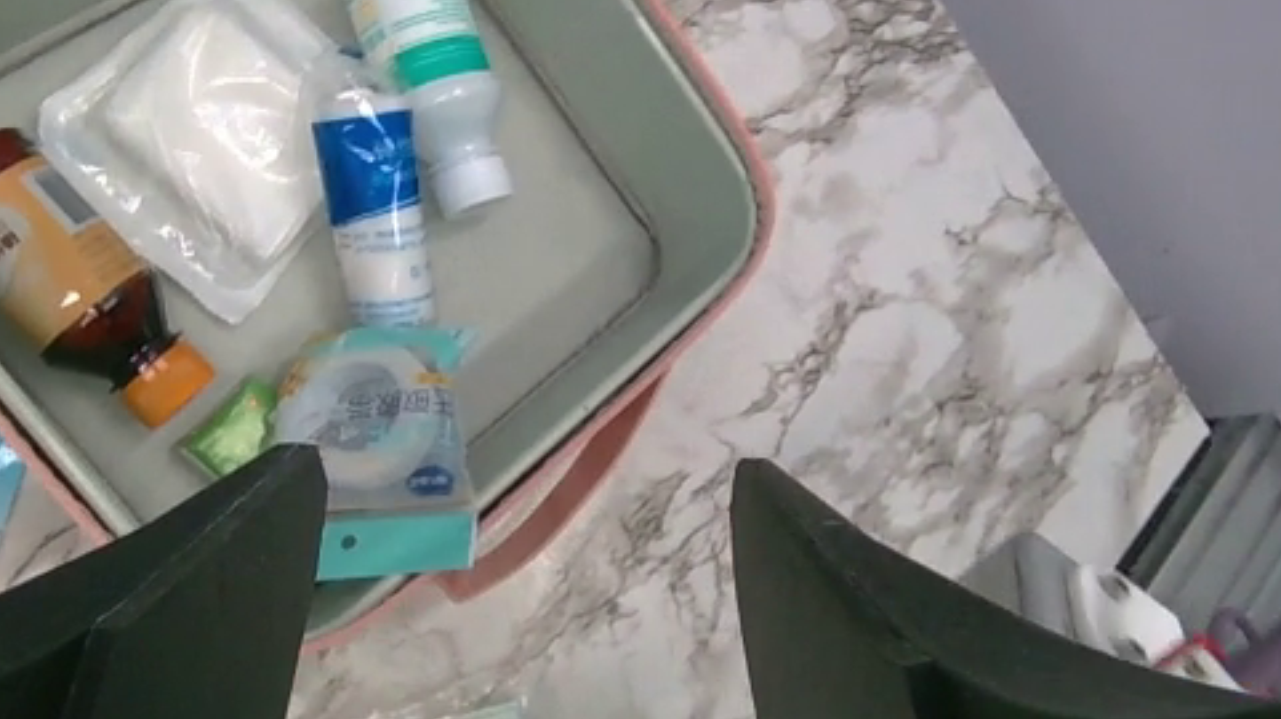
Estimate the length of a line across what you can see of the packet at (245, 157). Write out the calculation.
Physical size ≈ 9.2 cm
Endpoints: (126, 38), (313, 225)
Size in pixels = √((313 - 126)² + (225 - 38)²) = 264 px
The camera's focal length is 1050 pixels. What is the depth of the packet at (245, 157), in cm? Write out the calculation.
Depth = focal length × physical size / size in pixels = 1050 × 9.2 / 264 = 36.6 cm
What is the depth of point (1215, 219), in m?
0.566
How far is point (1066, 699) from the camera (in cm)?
6.5
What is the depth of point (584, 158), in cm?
45.1
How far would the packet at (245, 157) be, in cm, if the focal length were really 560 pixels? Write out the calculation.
Depth = focal length × physical size / size in pixels = 560 × 9.2 / 264 = 19.5 cm
